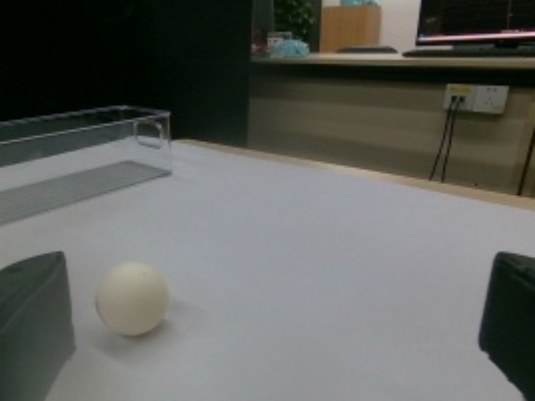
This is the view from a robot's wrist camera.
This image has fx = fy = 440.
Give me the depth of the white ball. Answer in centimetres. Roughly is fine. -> It's roughly 22 cm from the lens.
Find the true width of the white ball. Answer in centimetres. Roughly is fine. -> 4 cm, roughly.
